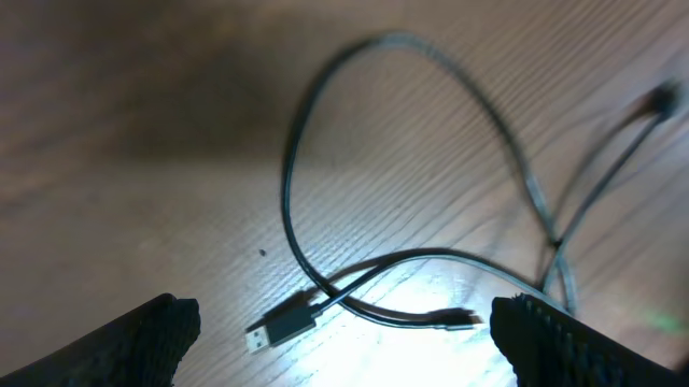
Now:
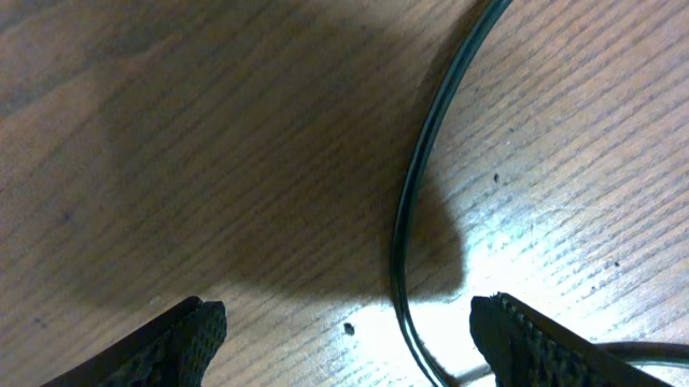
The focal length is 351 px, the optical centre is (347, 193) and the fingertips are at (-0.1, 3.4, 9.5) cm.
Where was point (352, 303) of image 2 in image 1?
[262, 236]
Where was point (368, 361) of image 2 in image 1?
[276, 274]
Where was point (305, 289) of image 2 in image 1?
[235, 231]
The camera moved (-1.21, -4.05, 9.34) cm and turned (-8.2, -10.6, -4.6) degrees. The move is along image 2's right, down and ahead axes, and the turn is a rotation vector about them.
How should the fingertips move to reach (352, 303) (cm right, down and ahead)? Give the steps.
In image 1: (262, 236)
Lens distortion: small
Corrected for the turn = (262, 236) rotated by (8.2, 10.6, 4.6) degrees = (328, 181)
Parallax in y = 181 - 303 = -122 px
Pixels from centre = 181 - 193 = -12 px
Depth = (focal length · move down - pixels from centre · move ahead) / parallax = (351 · (-4.05) - (-12) · 9.34) / (-122) = (-1421.55 - (-112.08)) / (-122) = -1309.47 / (-122) = 10.7 cm
Right of the camera = (x - centre x) · depth / focal length = (352 - 347) · 10.7 / 351 = 0.2 cm
Down from the camera = (y - centre y) · depth / focal length = (303 - 193) · 10.7 / 351 = 3.4 cm
From the fingertips = (right, down, depth) - fingertips = (0.2, 3.4, 10.7) - (-0.1, 3.4, 9.5) = (0.3, 0.0, 1.2) cm
Would closing now pinch that exact spot? maybe
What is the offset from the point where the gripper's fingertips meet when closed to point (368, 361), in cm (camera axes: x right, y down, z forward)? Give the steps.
In image 1: (276, 274)
Lens distortion: small
Corrected for the turn = (276, 274) rotated by (8.2, 10.6, 4.6) degrees = (339, 218)
Parallax in y = 218 - 361 = -143 px
Pixels from centre = 218 - 193 = 25 px
Depth = (focal length · move down - pixels from centre · move ahead) / parallax = (351 · (-4.05) - 25 · 9.34) / (-143) = (-1421.55 - 233.5) / (-143) = -1655.05 / (-143) = 11.6 cm
Right of the camera = (x - centre x) · depth / focal length = (368 - 347) · 11.6 / 351 = 0.7 cm
Down from the camera = (y - centre y) · depth / focal length = (361 - 193) · 11.6 / 351 = 5.6 cm
From the fingertips = (right, down, depth) - fingertips = (0.7, 5.6, 11.6) - (-0.1, 3.4, 9.5) = (0.8, 2.2, 2.1) cm
Would closing now pinch that exact spot? no
